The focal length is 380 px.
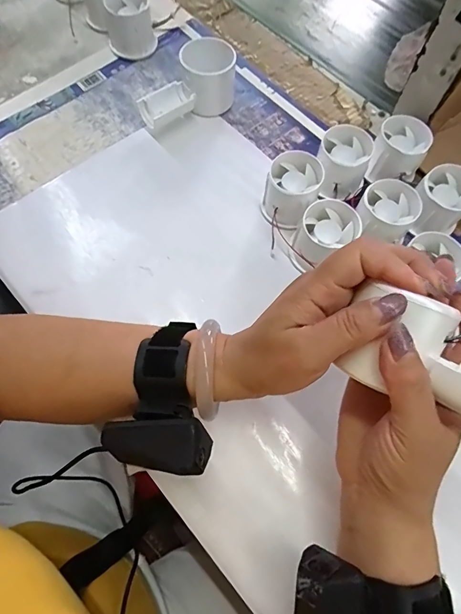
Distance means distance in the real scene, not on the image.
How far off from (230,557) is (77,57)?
0.56 metres

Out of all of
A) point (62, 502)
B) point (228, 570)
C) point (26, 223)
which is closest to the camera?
point (228, 570)

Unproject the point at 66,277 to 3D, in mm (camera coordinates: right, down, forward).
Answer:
(-157, -28, 366)

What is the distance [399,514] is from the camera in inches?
8.44

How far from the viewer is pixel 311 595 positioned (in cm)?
19.1

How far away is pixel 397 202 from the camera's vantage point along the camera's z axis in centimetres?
35.6

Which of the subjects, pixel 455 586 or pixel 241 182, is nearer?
pixel 455 586

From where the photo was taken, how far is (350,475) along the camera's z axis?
0.768ft

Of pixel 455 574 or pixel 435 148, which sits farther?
pixel 435 148

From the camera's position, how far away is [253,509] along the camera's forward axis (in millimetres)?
290

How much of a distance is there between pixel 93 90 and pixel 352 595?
53.2 cm

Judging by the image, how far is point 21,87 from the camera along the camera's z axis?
0.46m

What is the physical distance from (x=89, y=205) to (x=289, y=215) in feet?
0.66

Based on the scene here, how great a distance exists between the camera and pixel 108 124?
43.4 centimetres

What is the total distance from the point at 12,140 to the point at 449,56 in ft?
1.45

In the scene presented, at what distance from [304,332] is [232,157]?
27.8 centimetres

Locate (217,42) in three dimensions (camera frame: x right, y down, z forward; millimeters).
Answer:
(-14, -287, 413)

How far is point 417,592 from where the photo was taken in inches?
7.97

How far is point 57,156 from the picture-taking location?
410mm

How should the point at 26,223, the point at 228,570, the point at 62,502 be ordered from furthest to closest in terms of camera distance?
the point at 62,502 → the point at 26,223 → the point at 228,570

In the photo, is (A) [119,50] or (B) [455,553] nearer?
(B) [455,553]

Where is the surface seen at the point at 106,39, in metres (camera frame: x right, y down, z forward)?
(-0.157, -0.340, 0.483)

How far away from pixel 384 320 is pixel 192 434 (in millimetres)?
132
